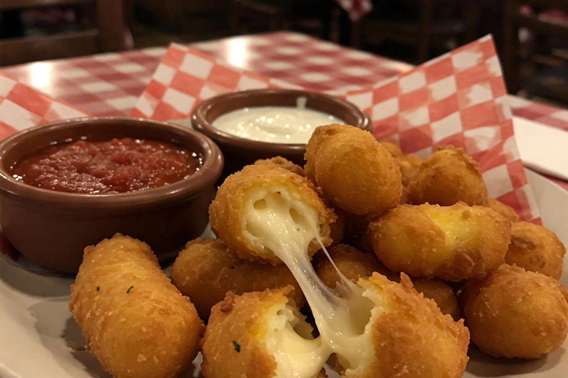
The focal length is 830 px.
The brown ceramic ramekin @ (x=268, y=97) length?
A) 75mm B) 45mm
A)
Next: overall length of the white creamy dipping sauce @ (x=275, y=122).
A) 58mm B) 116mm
A)
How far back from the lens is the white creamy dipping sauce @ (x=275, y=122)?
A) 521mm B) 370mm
B)
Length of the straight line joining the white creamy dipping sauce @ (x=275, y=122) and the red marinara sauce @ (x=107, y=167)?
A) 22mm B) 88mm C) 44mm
B)
